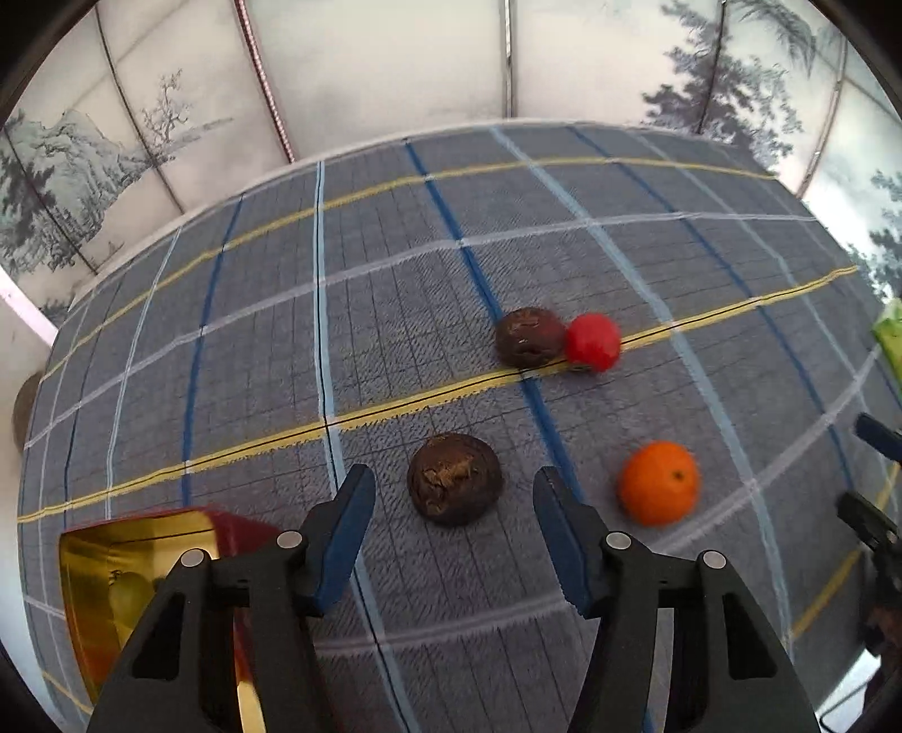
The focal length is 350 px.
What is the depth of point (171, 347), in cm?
20.9
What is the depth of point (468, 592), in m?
0.127
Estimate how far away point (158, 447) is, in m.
0.168
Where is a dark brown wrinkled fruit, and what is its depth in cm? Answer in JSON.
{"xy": [455, 479], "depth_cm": 12.9}
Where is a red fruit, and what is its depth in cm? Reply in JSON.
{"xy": [593, 337], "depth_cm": 15.5}
